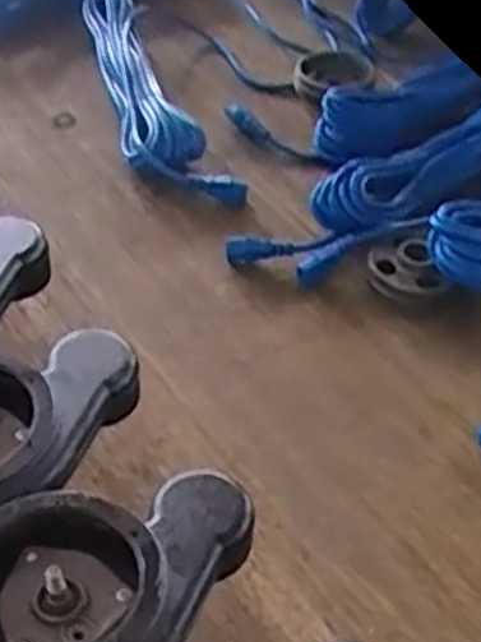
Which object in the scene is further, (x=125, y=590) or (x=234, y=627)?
(x=234, y=627)

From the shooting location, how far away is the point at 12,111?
120.4 cm

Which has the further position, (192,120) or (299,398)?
(192,120)

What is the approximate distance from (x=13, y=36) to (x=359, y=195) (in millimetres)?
563

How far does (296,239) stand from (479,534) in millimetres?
365

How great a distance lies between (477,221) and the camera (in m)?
0.94

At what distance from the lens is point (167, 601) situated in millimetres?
476

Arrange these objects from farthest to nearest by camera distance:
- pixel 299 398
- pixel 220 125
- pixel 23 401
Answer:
1. pixel 220 125
2. pixel 299 398
3. pixel 23 401

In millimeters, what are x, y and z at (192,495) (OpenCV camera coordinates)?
(-26, 95, 528)

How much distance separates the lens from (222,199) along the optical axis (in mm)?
1060

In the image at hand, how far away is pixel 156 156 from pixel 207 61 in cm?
26.9

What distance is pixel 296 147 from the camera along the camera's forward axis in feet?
3.81

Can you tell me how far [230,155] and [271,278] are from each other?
223mm

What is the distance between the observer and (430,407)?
33.47 inches

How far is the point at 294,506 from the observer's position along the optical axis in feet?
2.51

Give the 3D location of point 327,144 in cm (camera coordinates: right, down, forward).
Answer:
(9.5, -19.1, 112.1)

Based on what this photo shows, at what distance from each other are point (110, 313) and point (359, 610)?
1.275 ft

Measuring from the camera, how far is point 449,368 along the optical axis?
88.8 centimetres

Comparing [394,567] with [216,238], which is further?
[216,238]

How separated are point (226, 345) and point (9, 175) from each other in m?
0.35

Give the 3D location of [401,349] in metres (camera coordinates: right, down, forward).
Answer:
(0.146, 0.026, 0.905)

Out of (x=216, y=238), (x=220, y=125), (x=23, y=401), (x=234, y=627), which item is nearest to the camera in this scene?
(x=23, y=401)

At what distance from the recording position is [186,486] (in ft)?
1.74
